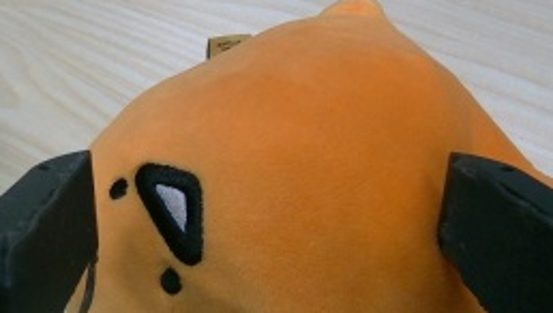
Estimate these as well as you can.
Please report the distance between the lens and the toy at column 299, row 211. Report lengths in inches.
approx. 3.5 in
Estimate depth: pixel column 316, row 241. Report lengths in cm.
approx. 9.0 cm
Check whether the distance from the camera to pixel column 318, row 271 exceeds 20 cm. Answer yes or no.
no
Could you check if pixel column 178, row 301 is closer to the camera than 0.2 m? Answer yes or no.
yes
